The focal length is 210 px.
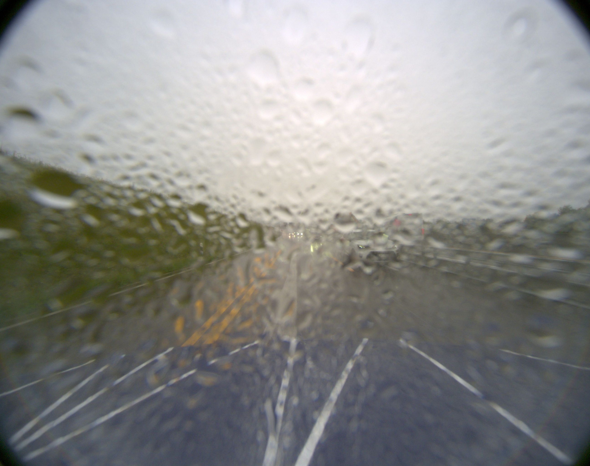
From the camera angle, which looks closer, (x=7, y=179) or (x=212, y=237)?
(x=7, y=179)

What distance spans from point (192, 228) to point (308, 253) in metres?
14.4

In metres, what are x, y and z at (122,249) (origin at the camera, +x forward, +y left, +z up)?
(11.18, 9.37, -0.75)

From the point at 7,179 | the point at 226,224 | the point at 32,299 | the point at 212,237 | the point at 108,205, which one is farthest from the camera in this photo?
the point at 226,224

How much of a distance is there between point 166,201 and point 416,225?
89.8ft

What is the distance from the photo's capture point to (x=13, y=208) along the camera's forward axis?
9.15 meters

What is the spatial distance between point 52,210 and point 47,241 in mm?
3328

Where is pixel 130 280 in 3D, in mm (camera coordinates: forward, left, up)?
(7209, 5772, -1585)

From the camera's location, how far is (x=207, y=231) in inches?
977

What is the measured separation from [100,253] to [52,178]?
8.92 metres

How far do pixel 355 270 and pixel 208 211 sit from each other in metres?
36.2

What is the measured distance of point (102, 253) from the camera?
9677mm

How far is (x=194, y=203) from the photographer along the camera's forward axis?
118ft

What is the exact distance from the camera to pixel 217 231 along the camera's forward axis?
27700 mm

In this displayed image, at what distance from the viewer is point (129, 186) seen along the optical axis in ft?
71.7

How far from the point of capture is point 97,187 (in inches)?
617

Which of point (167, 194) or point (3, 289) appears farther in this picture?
point (167, 194)

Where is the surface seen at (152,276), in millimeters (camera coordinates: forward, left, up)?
(8098, 5630, -1619)

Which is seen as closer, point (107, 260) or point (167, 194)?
point (107, 260)

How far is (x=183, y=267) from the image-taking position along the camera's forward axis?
10052 mm

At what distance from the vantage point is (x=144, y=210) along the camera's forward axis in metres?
18.6

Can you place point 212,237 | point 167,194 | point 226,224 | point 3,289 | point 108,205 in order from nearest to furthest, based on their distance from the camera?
point 3,289, point 108,205, point 212,237, point 167,194, point 226,224

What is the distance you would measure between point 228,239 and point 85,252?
1854cm
